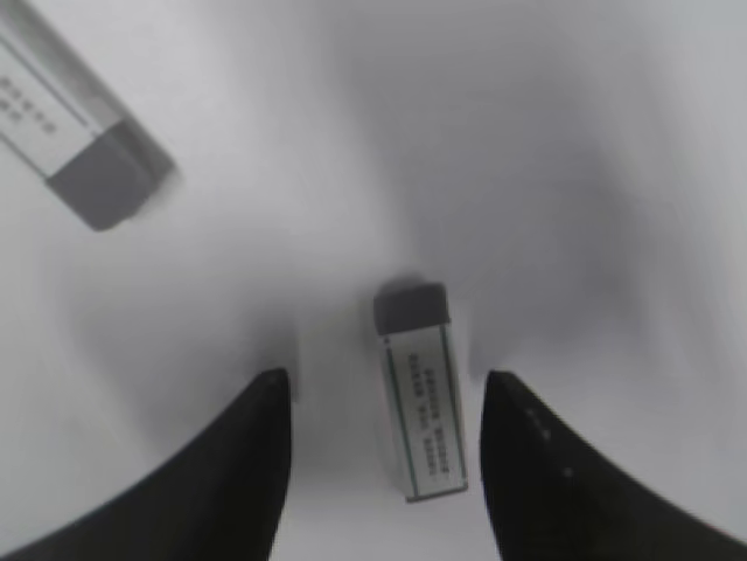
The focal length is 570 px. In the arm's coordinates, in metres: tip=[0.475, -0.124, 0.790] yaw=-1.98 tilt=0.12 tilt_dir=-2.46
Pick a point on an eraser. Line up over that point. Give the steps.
Eraser: at (420, 392)
Going straight down, the gripper lands at: (379, 392)
Offset right in the picture ≈ 0.010 m
Offset up in the picture ≈ 0.000 m
Picture right, in the arm's axes = (cos(yaw), sin(yaw)) = (cos(-1.98), sin(-1.98)) = (-0.398, -0.917)
Picture up, in the arm's axes = (-sin(yaw), cos(yaw)) = (0.917, -0.398)
Move = offset right × picture right + offset up × picture up = 0.010 × (-0.398, -0.917) + 0.000 × (0.917, -0.398) = (-0.004, -0.009) m
Target = tip + move = (0.475, -0.124) + (-0.004, -0.009) = (0.471, -0.133) m
Length of the move = √((-0.004)² + (-0.009)²) = 0.010 m
Lined up already (within 0.02 m)? 0.010 < 0.02, so yes
